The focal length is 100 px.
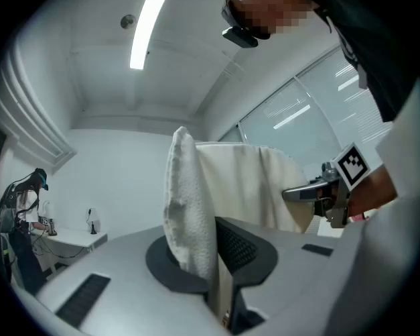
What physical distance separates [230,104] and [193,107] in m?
1.042

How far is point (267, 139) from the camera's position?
132.8 cm

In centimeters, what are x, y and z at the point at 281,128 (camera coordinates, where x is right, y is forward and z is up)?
(96.2, 114.7, 52.9)

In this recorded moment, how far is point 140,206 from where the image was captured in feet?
4.644

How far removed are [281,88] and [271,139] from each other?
0.792m

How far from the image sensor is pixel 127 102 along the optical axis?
5.312 ft

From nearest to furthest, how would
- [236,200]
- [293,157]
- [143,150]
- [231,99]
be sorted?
[236,200], [293,157], [143,150], [231,99]

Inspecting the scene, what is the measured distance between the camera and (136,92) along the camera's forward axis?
168.5 centimetres

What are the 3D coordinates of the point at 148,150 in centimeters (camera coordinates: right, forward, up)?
(-116.7, 174.8, 33.5)

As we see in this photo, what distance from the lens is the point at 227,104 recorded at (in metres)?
2.016

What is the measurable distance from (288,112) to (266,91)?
1.881 ft

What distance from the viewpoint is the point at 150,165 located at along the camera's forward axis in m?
1.688

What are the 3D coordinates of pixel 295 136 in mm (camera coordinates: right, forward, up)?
(1059, 1008, 379)

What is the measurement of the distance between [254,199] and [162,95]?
2.889 metres

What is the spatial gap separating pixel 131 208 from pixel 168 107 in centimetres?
251.3

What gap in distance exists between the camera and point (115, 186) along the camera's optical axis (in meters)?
1.286

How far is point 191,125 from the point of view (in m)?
2.688

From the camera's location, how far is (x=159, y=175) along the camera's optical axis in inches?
68.01

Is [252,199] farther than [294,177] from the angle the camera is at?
No

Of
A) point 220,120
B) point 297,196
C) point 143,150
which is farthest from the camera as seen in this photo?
point 220,120

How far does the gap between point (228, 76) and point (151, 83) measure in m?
1.764

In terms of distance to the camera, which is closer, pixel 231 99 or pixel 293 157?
pixel 293 157

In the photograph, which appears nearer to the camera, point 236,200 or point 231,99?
point 236,200
